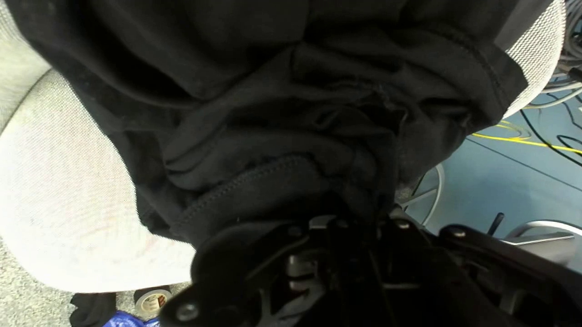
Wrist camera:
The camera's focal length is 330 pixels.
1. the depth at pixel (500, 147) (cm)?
139.8 cm
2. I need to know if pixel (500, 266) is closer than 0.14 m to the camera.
yes
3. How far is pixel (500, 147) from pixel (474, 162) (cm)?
12.1 cm
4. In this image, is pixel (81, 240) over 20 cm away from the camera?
yes
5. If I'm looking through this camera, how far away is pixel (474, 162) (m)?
1.475 m
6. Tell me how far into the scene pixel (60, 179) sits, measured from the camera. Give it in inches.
16.5 in
